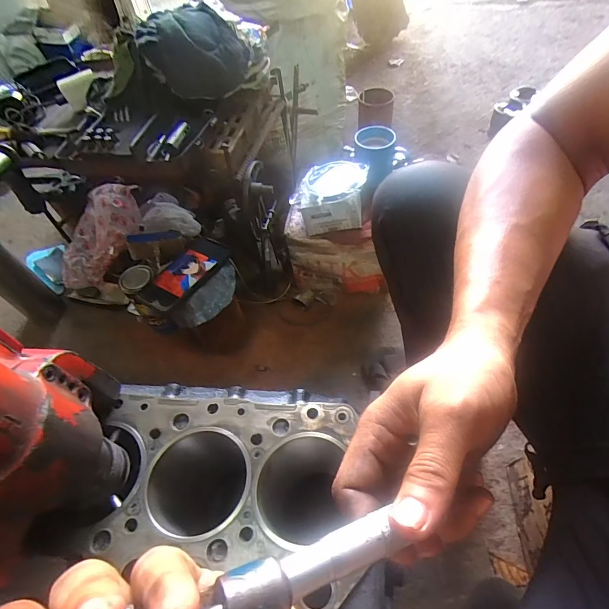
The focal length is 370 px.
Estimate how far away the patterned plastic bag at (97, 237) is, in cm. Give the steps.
Opposite edges: (122, 184), (77, 291)
Actual size ≈ 26.4 cm
Size in the image = √((122 − 77)² + (291 − 184)²) = 116 px
Distance = focal length × actual size / size in the image = 370 × 26.4 / 116 = 84.2 cm
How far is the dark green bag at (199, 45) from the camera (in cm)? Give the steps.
Opposite edges: (156, 12), (232, 92)
Actual size ≈ 17.9 cm
Size in the image = √((232 − 156)² + (92 − 12)²) = 110 px
Distance = focal length × actual size / size in the image = 370 × 17.9 / 110 = 60.2 cm
